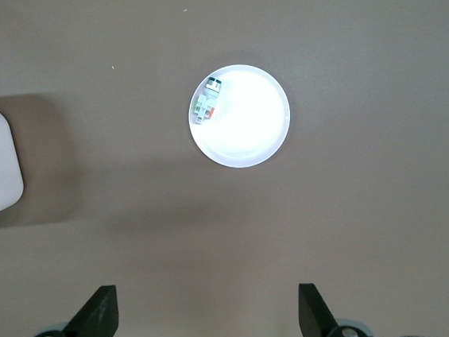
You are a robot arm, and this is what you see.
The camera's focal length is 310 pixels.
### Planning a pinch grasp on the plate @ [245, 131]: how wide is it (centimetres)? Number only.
18.6

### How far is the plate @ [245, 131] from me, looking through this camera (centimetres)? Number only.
58.2

